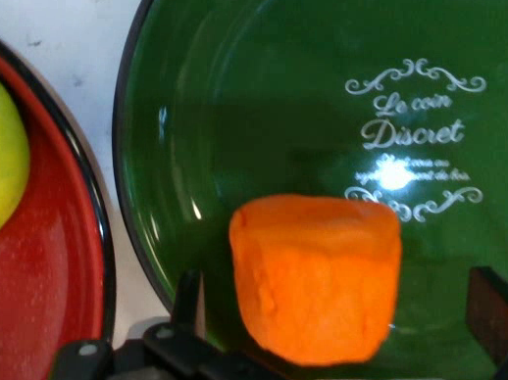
The green plate or the orange block: which one is farther away from the camera?
green plate
Looking at the orange block, how wide is it in inches? Number only.
2.2
